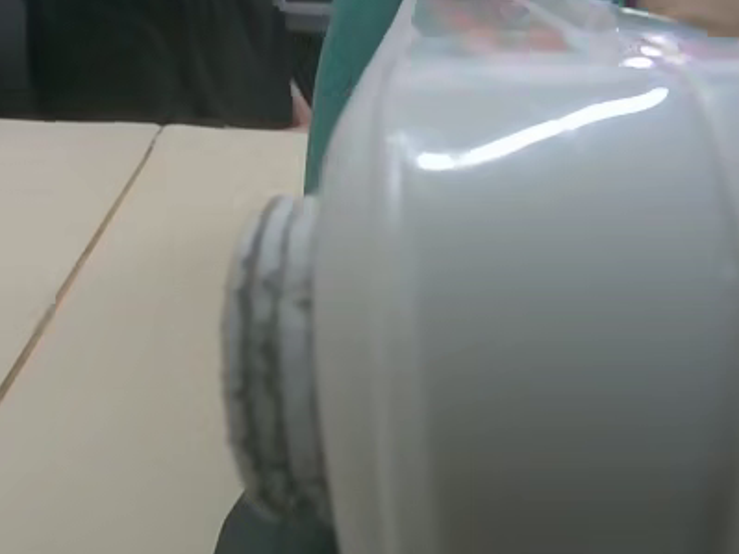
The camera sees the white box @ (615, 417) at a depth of 4.7 cm.
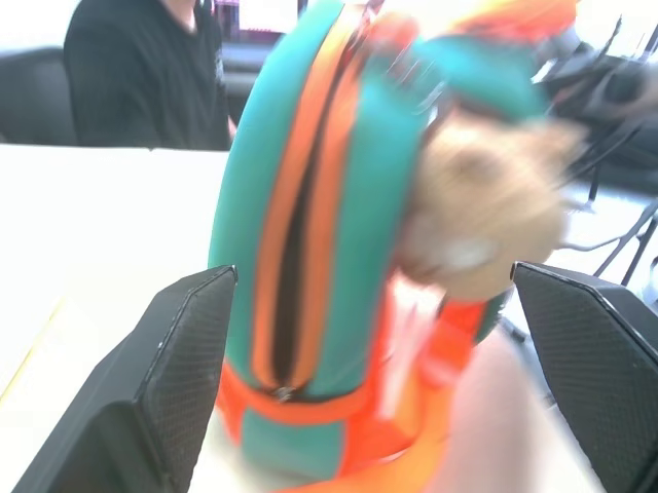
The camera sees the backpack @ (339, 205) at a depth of 12.6 cm.
